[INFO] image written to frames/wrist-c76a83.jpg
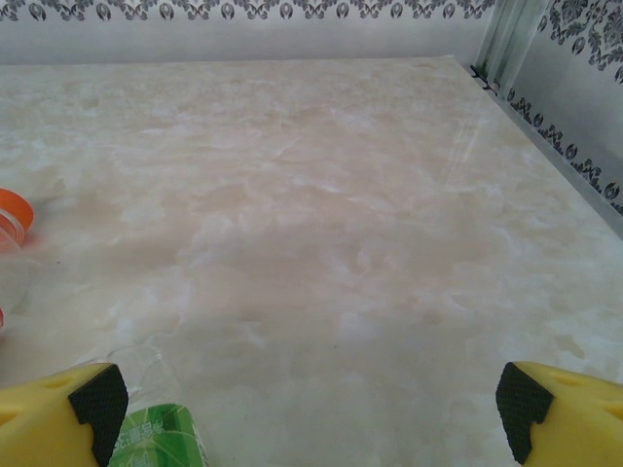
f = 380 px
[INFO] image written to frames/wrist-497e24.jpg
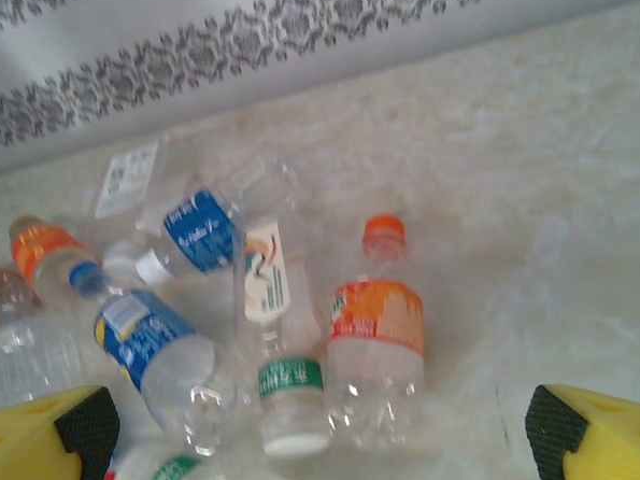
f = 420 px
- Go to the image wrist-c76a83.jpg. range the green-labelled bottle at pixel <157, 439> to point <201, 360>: 74 millimetres
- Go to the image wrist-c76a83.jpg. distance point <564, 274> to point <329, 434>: 166 millimetres
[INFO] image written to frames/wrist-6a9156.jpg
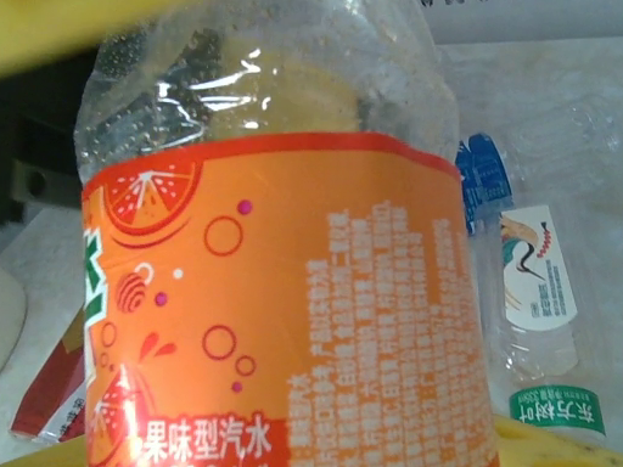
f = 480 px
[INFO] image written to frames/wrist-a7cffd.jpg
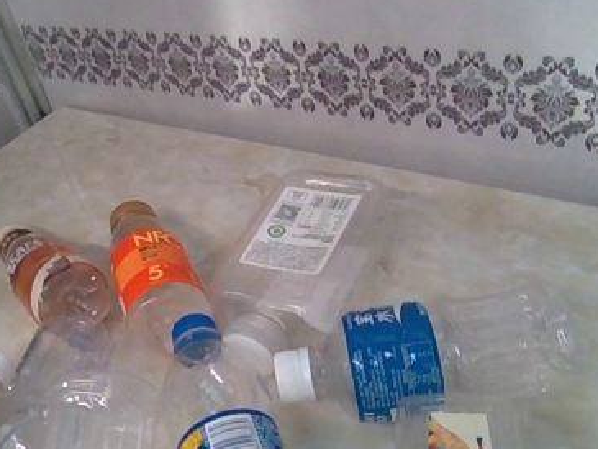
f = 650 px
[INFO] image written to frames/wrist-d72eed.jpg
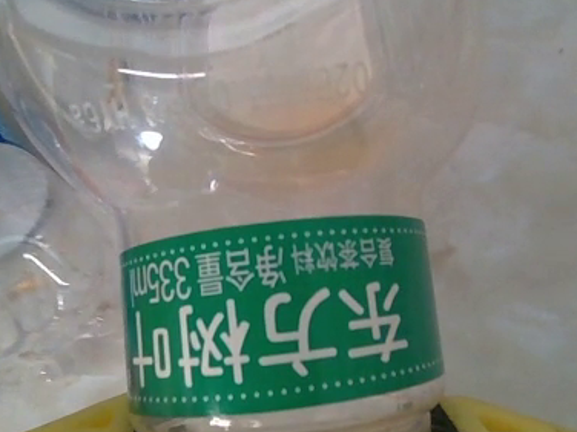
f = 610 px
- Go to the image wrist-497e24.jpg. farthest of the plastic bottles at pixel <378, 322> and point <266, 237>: Point <266, 237>
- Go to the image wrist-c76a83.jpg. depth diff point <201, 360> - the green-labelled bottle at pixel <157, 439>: 73 millimetres
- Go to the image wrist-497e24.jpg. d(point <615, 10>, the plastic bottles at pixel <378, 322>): 398 millimetres
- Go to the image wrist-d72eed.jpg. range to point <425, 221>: 194 millimetres
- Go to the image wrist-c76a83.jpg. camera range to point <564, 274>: 223 millimetres
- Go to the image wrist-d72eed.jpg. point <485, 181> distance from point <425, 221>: 24 millimetres
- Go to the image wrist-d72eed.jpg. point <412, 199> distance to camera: 196 millimetres
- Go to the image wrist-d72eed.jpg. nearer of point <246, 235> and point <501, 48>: Point <246, 235>
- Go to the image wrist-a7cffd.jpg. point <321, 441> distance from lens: 377 millimetres
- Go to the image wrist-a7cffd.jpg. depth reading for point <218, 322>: 416 millimetres
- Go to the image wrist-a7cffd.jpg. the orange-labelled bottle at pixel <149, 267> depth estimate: 426 millimetres
